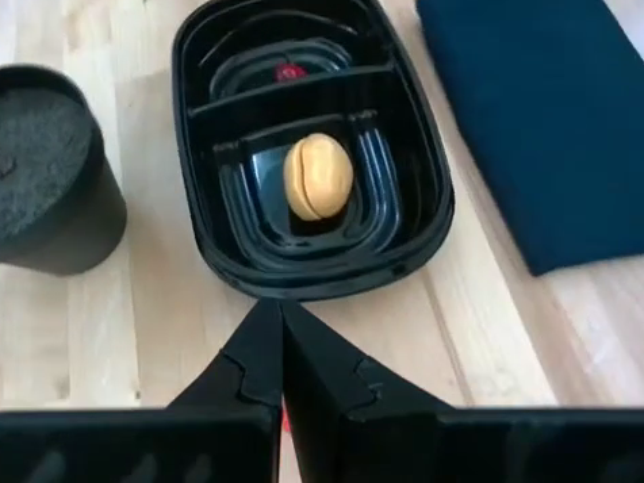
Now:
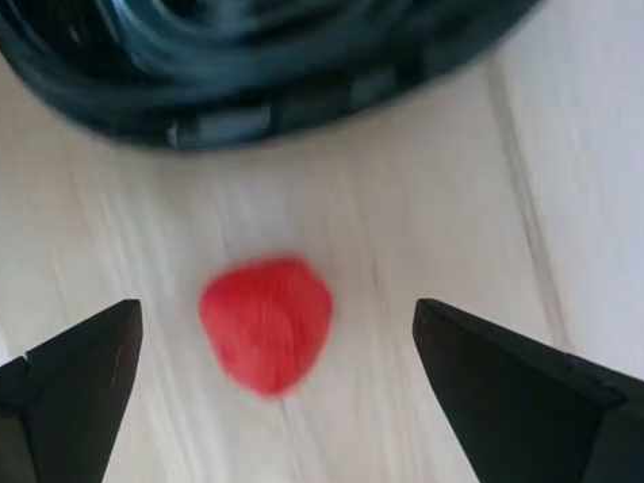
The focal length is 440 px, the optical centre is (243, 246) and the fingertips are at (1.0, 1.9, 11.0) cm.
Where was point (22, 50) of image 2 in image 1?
[208, 243]
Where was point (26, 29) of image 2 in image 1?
[210, 234]
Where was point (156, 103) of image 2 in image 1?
[256, 276]
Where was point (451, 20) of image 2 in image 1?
[403, 254]
